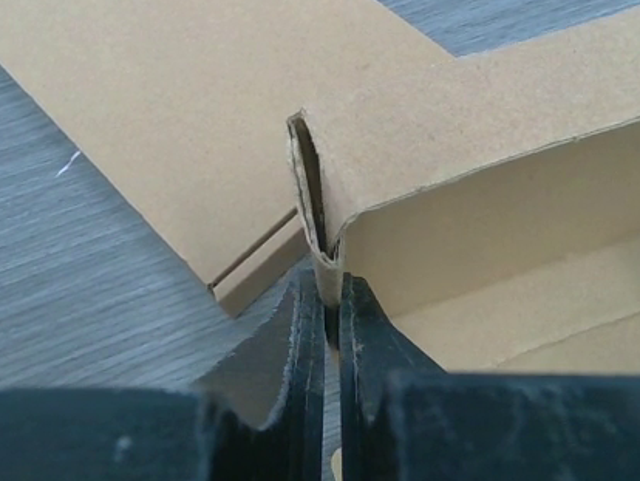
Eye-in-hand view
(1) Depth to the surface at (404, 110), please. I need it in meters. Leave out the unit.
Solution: 0.130
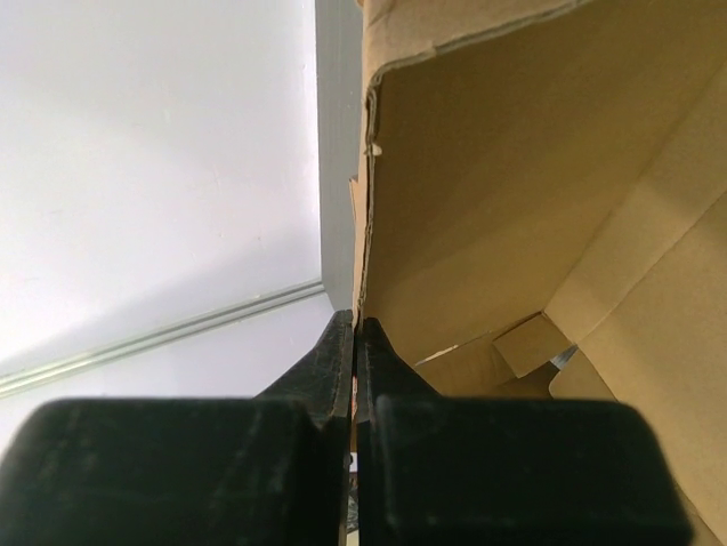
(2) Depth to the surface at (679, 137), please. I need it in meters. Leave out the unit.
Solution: 0.163
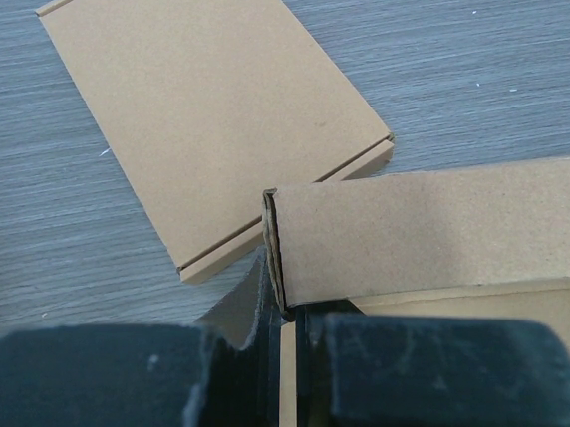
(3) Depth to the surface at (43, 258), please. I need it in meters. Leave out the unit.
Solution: 0.234
